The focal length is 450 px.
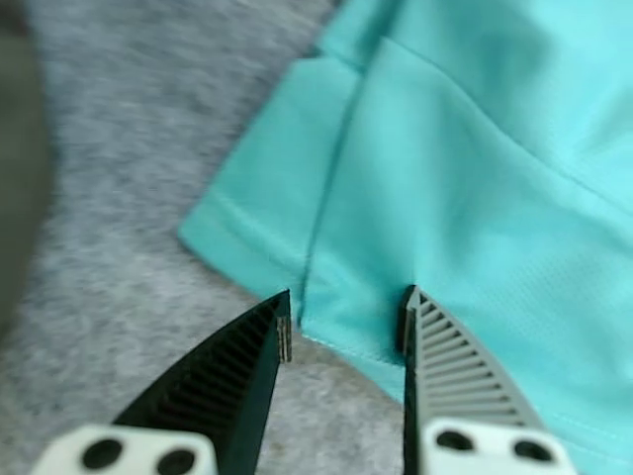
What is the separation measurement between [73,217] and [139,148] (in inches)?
1.03

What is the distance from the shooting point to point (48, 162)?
0.113 meters

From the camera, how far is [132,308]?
0.126 meters

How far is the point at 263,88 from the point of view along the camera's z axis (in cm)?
10.9

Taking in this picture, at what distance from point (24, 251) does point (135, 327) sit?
3.5cm

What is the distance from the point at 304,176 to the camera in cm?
11.7

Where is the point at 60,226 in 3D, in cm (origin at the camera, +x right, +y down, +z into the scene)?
(-6.5, -0.2, 11.9)

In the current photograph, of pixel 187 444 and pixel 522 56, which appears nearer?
pixel 187 444

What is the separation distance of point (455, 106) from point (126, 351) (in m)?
0.113

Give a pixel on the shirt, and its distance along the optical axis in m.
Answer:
[474,178], 0.120 m

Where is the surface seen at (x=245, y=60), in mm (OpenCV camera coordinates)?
(-15, -41, 107)

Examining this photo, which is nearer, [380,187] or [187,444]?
[187,444]

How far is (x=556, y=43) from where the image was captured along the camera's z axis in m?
0.108

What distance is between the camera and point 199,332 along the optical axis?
0.128 m

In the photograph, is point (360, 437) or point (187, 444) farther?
point (360, 437)

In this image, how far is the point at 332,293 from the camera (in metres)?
0.127

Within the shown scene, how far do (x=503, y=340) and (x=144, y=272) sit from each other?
0.339 ft

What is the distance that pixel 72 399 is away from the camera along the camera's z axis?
13.5cm
